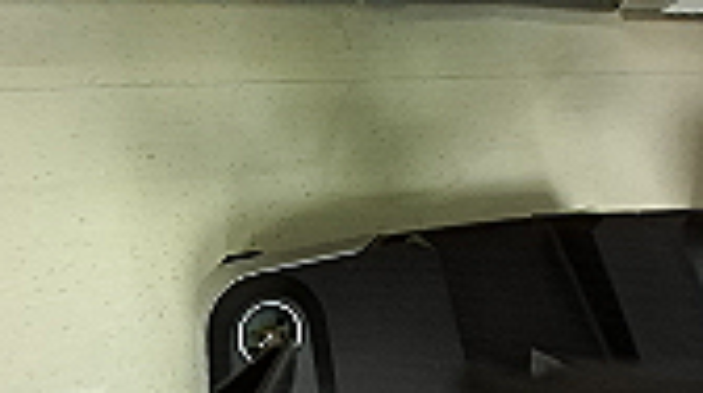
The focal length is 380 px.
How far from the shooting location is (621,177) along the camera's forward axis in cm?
83.9

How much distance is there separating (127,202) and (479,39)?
0.750 meters

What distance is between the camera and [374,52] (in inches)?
29.48

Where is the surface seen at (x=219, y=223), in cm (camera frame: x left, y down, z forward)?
(21.2, 4.4, 61.2)

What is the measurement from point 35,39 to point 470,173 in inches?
30.73

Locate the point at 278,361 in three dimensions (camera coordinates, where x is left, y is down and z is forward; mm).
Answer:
(23, 52, 119)

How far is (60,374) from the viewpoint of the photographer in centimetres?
52.8

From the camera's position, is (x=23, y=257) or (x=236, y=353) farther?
(x=23, y=257)

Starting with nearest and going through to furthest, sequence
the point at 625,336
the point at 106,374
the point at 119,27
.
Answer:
the point at 625,336 → the point at 106,374 → the point at 119,27

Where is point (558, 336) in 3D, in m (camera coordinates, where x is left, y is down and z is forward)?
(-0.226, 0.153, 0.414)

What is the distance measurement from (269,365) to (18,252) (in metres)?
0.629

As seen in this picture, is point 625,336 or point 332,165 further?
point 332,165

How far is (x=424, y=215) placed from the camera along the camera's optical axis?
0.700 metres

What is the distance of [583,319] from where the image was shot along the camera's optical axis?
1.400 ft

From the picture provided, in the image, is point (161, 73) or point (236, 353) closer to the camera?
point (236, 353)

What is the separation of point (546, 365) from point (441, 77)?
0.709 meters

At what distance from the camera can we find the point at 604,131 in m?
0.854

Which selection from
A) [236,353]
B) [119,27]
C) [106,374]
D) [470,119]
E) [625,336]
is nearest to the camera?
[236,353]

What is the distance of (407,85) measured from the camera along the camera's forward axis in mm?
752

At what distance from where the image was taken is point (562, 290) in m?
0.439

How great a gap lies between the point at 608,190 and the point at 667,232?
417mm

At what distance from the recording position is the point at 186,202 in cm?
60.9

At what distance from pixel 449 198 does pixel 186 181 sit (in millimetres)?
468
